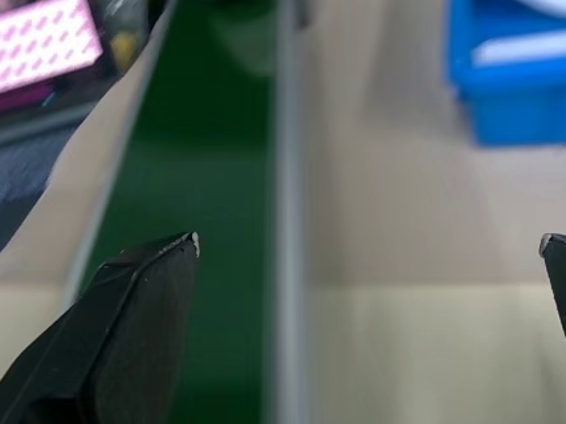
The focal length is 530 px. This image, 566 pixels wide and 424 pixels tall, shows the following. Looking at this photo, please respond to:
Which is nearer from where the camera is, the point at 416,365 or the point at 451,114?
the point at 416,365

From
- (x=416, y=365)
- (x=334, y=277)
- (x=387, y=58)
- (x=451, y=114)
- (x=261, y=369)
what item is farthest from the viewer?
(x=387, y=58)

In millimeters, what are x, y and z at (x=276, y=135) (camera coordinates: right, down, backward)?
(-2, -32, -220)

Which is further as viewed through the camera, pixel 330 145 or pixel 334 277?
pixel 330 145

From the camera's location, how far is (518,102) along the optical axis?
0.827 ft

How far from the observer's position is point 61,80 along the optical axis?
0.59m

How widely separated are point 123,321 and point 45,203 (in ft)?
1.05

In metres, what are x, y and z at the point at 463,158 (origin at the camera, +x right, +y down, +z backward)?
(0.099, -0.030, -0.282)

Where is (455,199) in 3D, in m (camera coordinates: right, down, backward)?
(0.088, -0.007, -0.262)

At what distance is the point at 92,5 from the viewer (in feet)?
1.91

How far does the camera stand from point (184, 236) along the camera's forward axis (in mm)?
103

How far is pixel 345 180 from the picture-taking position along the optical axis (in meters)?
0.29

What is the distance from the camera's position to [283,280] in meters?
0.17

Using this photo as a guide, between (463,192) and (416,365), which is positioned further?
(463,192)

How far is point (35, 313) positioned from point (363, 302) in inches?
7.07

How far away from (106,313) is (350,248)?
195 millimetres

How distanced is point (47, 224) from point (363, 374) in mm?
234

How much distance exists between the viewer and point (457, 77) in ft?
0.84

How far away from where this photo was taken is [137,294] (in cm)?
7.6

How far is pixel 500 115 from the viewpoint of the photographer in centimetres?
26.3

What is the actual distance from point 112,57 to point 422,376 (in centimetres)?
51.1

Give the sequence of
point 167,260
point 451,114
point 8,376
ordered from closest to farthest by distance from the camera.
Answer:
1. point 8,376
2. point 167,260
3. point 451,114

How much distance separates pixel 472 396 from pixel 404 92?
21.2cm
